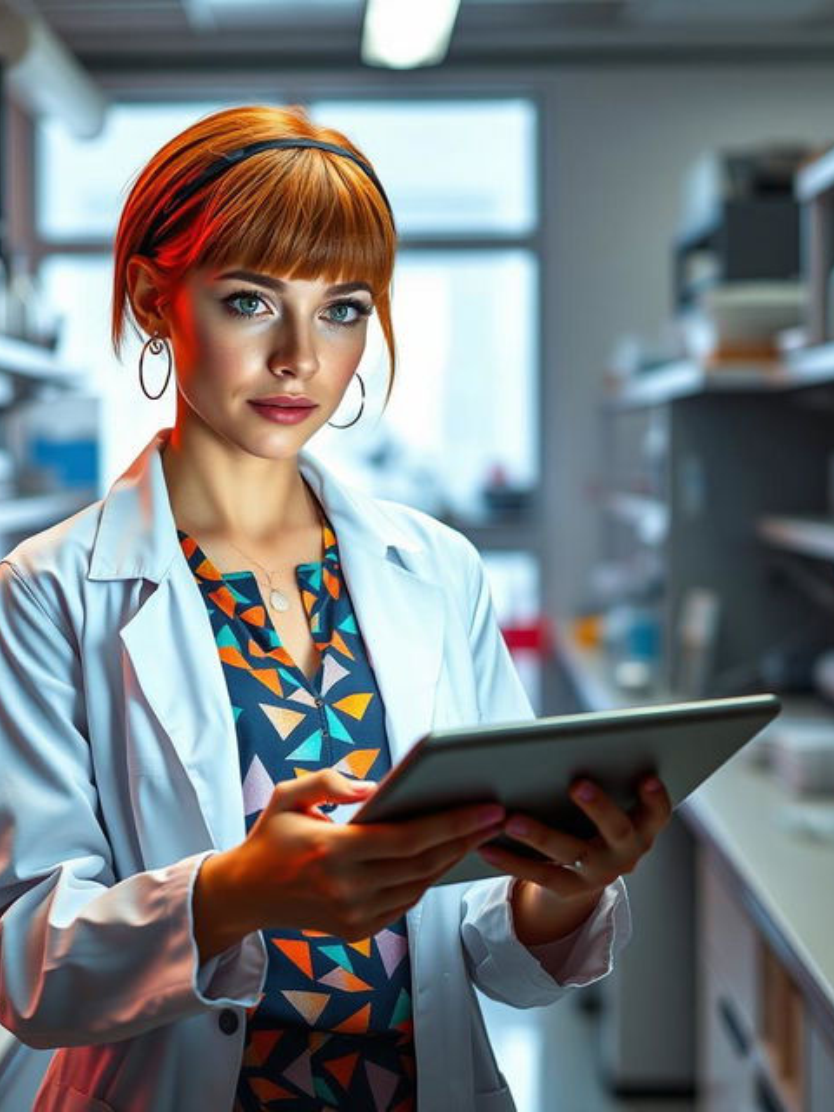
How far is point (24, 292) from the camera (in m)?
3.86
